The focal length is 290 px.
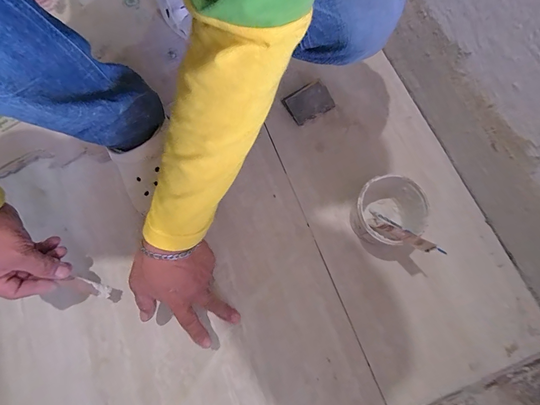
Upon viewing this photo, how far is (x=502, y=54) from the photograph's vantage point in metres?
0.36

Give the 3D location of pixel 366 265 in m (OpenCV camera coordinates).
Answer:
(0.148, 0.096, 0.450)

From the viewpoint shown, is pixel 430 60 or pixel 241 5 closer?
pixel 241 5

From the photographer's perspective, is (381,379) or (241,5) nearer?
(241,5)

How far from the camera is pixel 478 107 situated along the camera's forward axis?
41.8 cm

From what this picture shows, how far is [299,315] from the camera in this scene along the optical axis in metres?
0.43

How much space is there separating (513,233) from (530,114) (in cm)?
17.8

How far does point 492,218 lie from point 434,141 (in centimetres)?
15.3

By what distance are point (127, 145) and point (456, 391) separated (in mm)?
580

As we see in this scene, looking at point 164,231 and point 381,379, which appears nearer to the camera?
point 164,231

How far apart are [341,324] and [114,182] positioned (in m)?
0.43

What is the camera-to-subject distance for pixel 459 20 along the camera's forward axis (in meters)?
0.40

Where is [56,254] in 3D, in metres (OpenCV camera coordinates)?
(-0.282, 0.068, 0.389)

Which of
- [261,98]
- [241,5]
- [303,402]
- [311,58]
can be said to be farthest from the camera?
[303,402]

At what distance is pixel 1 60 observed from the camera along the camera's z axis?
0.760 feet

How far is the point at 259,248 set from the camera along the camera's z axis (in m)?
0.46

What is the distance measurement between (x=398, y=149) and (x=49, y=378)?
63.5 cm

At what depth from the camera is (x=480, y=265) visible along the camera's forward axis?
1.484 ft

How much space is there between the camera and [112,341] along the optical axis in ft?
1.38

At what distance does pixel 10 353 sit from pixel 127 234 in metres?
0.23

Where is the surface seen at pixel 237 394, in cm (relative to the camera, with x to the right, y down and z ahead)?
(-4.5, 26.2, 40.3)

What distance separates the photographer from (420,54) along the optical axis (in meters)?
0.48

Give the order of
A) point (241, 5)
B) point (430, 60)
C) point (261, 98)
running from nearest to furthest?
1. point (241, 5)
2. point (261, 98)
3. point (430, 60)
